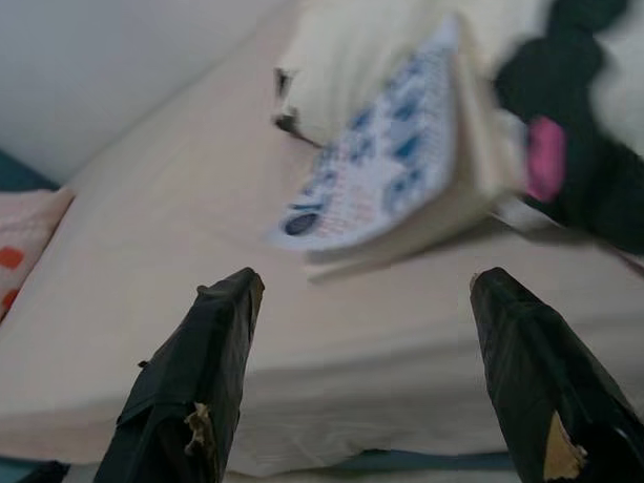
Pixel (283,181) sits 0.496 m from the camera.
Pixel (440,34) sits 0.291 m from the camera.
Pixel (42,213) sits 1.232 m from the camera.
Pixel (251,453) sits 0.503 m from the camera.
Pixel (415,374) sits 0.296 m from the camera.
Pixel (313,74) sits 0.401 m from the camera.
